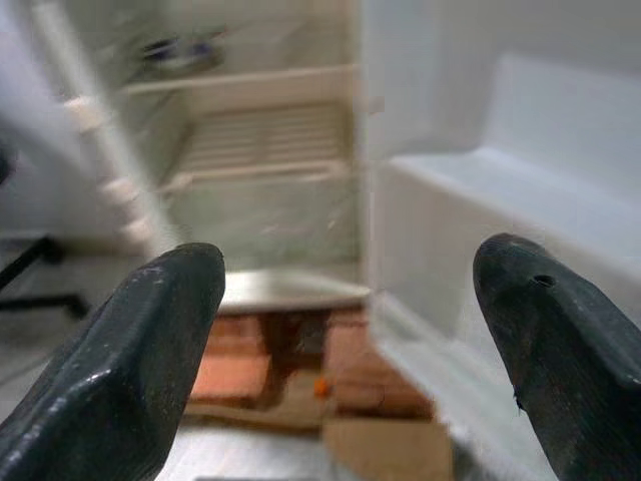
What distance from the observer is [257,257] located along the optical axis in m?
0.87

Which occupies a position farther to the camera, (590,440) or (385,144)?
(385,144)

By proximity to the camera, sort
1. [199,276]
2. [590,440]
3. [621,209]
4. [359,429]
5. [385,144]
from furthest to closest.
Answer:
[359,429]
[385,144]
[621,209]
[199,276]
[590,440]

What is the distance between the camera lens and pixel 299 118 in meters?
0.88

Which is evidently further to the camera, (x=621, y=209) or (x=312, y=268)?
(x=312, y=268)

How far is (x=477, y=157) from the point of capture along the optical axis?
16.47 inches

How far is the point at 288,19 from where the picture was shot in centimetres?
82.3

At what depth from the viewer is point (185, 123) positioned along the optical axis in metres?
0.85

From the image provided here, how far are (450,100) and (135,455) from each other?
0.44m

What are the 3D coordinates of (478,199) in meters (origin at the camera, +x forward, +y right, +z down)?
(0.374, 0.141, -0.038)

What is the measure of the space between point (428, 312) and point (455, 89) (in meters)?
0.32

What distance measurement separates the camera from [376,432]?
30.73 inches

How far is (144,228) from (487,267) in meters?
0.71

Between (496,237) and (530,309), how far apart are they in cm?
2.9

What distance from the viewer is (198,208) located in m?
0.80

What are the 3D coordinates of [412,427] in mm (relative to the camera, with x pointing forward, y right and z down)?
(779, 167, 356)

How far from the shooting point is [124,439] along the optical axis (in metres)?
0.06

